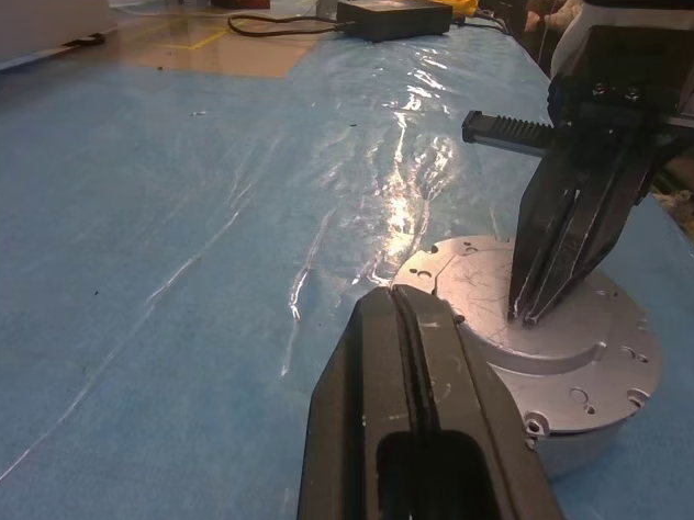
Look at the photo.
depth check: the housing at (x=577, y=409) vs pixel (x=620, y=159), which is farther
pixel (x=620, y=159)
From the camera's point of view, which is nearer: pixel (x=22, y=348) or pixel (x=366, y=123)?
pixel (x=22, y=348)
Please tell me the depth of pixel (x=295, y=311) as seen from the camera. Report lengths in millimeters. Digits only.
207
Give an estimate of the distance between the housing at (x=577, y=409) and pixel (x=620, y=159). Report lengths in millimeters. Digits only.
83
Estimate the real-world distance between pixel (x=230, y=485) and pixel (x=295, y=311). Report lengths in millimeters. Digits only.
84
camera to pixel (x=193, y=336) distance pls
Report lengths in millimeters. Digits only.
192
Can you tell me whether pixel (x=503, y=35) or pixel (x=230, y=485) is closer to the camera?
pixel (x=230, y=485)
